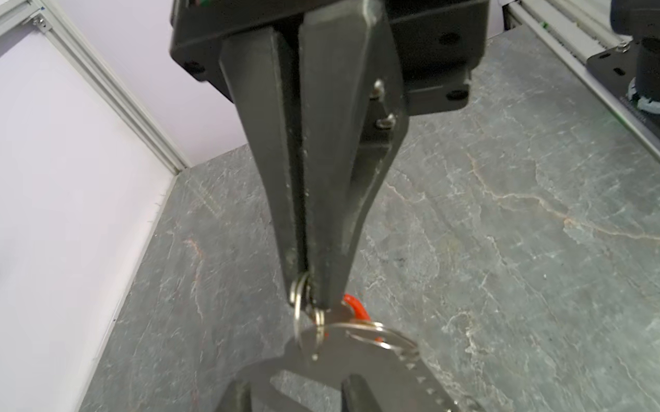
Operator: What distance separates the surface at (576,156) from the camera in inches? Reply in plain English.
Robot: 15.7 inches, roughly.
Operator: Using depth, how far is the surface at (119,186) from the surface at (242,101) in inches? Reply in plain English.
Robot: Looks like 26.7 inches.
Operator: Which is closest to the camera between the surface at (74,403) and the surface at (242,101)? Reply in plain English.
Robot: The surface at (242,101) is in front.
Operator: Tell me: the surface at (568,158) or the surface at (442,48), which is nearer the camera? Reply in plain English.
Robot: That's the surface at (442,48).
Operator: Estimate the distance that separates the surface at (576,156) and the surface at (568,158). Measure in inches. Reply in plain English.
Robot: 0.3 inches or so.
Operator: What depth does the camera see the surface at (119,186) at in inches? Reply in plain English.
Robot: Looks like 25.9 inches.
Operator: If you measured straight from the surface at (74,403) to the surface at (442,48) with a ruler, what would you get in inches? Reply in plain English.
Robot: About 23.9 inches.
